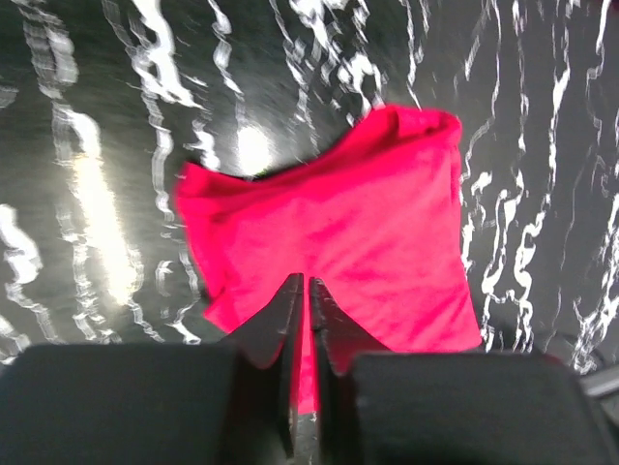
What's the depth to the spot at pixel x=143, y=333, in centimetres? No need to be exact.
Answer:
About 28 centimeters
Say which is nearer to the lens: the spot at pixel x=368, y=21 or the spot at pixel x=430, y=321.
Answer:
The spot at pixel x=368, y=21
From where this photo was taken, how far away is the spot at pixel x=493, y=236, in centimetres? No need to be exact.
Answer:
About 36 centimeters
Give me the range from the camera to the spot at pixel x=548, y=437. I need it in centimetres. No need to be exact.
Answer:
About 3 centimeters
